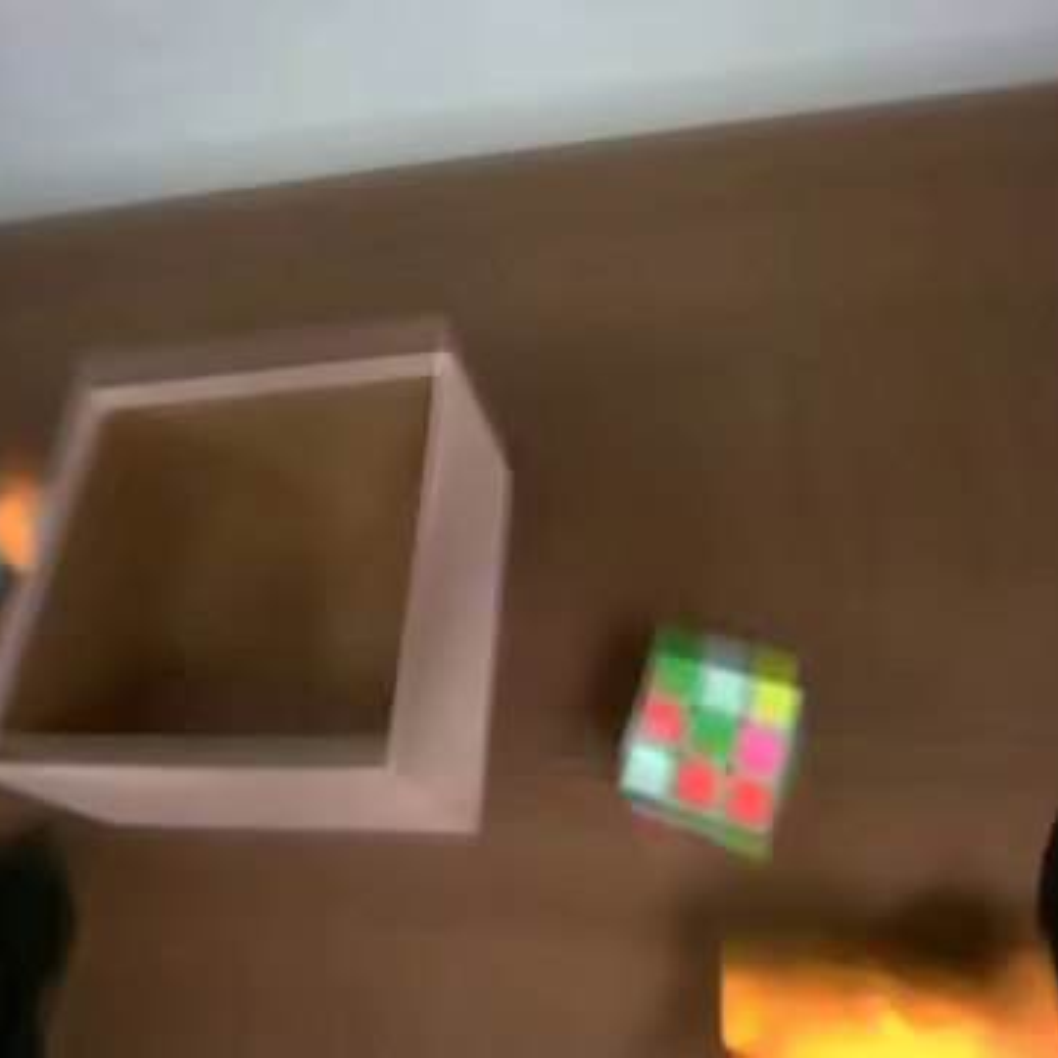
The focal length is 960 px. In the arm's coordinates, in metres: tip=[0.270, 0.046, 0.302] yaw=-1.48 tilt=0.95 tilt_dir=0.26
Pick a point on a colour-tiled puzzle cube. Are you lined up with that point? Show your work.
Colour-tiled puzzle cube: pixel (709, 745)
Spot straight below the gripper: (715, 1001)
Offset right in the picture ≈ 0.008 m
Offset up in the picture ≈ 0.084 m
Picture right, in the arm's axes = (cos(yaw), sin(yaw)) = (cos(-1.48), sin(-1.48)) = (0.091, -0.996)
Picture up, in the arm's axes = (-sin(yaw), cos(yaw)) = (0.996, 0.091)
Move = offset right * picture right + offset up * picture up = 0.008 * (0.091, -0.996) + 0.084 * (0.996, 0.091) = (0.084, 0.000) m
New position = tip + move = (0.270, 0.046) + (0.084, 0.000) = (0.354, 0.046) m
Distance to move = sqrt(0.084^2 + 0.000^2) = 0.084 m
Lined up (within 0.02 m)? 0.084 >= 0.02, so no
